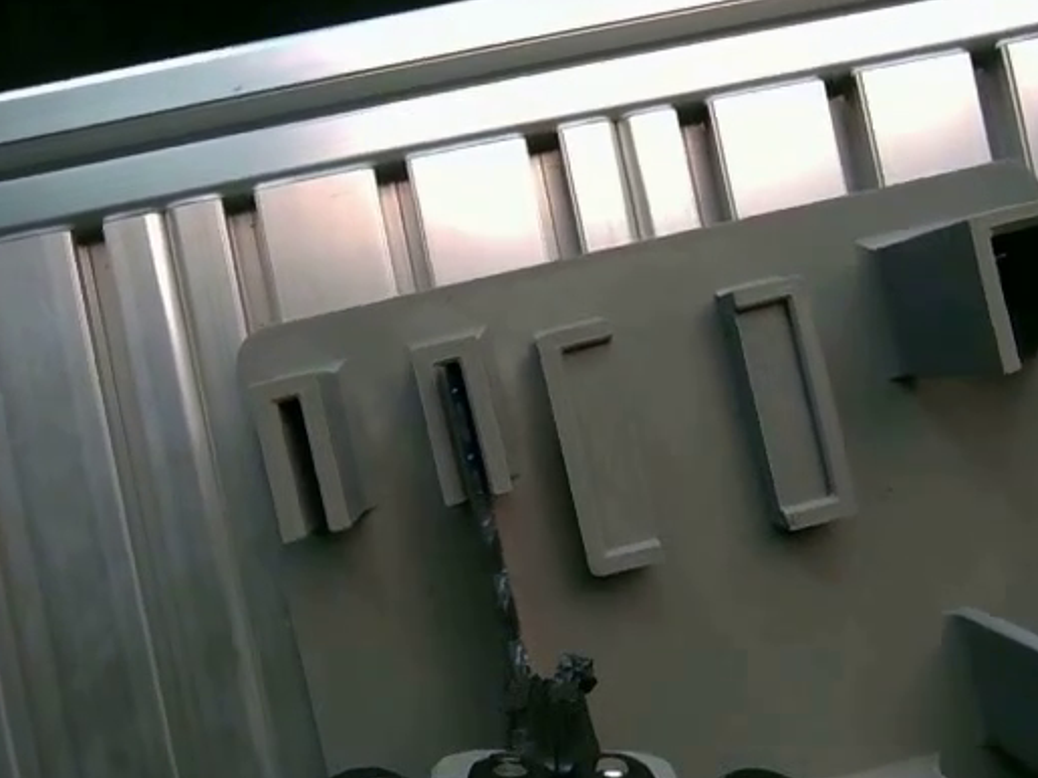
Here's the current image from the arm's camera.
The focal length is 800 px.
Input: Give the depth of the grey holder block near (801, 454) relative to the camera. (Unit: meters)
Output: Roughly 0.189 meters from the viewpoint.
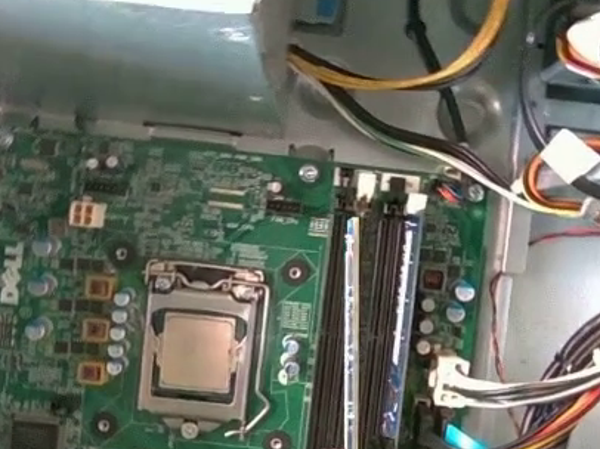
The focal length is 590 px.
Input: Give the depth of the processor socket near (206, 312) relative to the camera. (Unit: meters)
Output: Roughly 0.250 meters from the viewpoint.
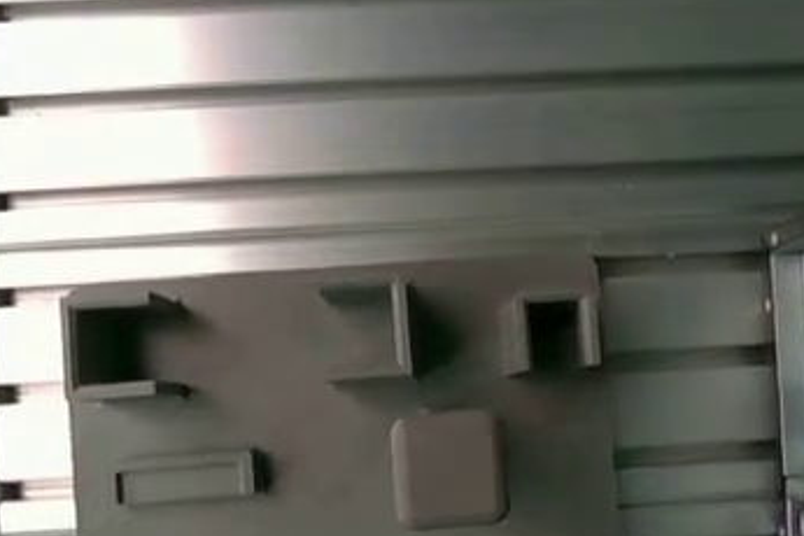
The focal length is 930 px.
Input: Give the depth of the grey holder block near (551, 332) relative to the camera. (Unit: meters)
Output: Roughly 0.362 meters from the viewpoint.
